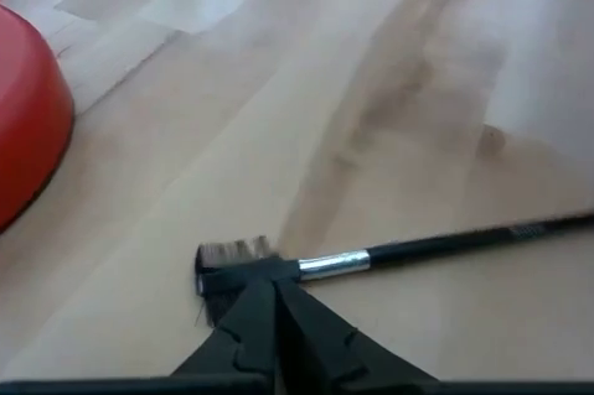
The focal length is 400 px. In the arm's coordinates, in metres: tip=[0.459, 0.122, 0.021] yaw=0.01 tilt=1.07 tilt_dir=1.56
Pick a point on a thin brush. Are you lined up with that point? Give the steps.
Thin brush: pixel (425, 245)
Going straight down, the gripper lands at: (278, 303)
Gap right in the picture: about 0.045 m
Gap up in the picture: about 0.018 m
Picture right, in the arm's axes = (cos(yaw), sin(yaw)) = (cos(0.01), sin(0.01)) = (1.000, 0.010)
Picture up, in the arm's axes = (-sin(yaw), cos(yaw)) = (-0.010, 1.000)
Move = gap right * picture right + gap up * picture up = 0.045 * (1.000, 0.010) + 0.018 * (-0.010, 1.000) = (0.045, 0.018) m
New position = tip + move = (0.459, 0.122) + (0.045, 0.018) = (0.504, 0.140) m
Length of the move = sqrt(0.045^2 + 0.018^2) = 0.048 m
Lined up (within 0.02 m)? 0.048 >= 0.02, so no
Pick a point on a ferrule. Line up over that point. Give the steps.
Ferrule: pixel (335, 264)
Going straight down, the gripper lands at: (278, 303)
Gap right in the picture: about 0.017 m
Gap up in the picture: about 0.011 m
Picture right, in the arm's axes = (cos(yaw), sin(yaw)) = (cos(0.01), sin(0.01)) = (1.000, 0.010)
Picture up, in the arm's axes = (-sin(yaw), cos(yaw)) = (-0.010, 1.000)
Move = gap right * picture right + gap up * picture up = 0.017 * (1.000, 0.010) + 0.011 * (-0.010, 1.000) = (0.017, 0.011) m
New position = tip + move = (0.459, 0.122) + (0.017, 0.011) = (0.476, 0.133) m
Length of the move = sqrt(0.017^2 + 0.011^2) = 0.02025 m
Lined up already (within 0.02 m)? 0.02025 >= 0.02, so no
